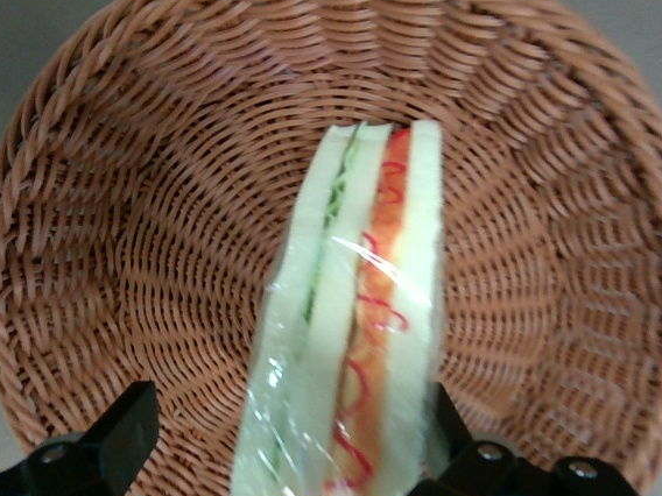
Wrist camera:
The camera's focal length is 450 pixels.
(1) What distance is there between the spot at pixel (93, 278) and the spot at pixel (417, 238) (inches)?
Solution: ~6.2 inches.
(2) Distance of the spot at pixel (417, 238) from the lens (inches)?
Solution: ~6.0 inches.
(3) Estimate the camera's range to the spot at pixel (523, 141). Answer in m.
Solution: ~0.188 meters.
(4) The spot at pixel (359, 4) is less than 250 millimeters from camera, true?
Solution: Yes.
